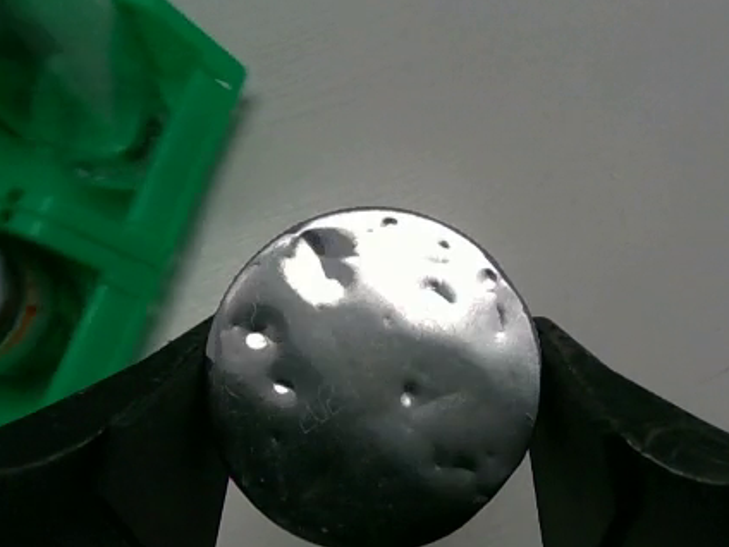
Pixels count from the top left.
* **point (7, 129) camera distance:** 374 millimeters.
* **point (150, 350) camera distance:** 363 millimeters.
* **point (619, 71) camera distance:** 404 millimeters.
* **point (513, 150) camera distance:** 391 millimeters.
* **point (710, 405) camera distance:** 363 millimeters.
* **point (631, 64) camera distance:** 405 millimeters.
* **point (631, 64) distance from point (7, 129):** 365 millimeters.
